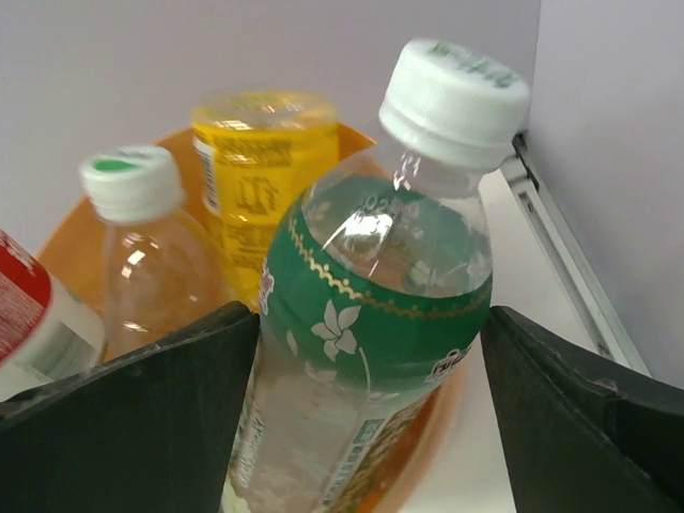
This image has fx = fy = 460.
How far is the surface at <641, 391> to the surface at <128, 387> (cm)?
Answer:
Approx. 8.7 cm
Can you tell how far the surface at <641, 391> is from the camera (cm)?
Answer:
Approx. 7.4 cm
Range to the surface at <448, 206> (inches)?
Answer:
Approx. 4.1 in
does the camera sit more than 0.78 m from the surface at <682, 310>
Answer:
No
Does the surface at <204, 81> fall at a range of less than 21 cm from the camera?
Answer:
No
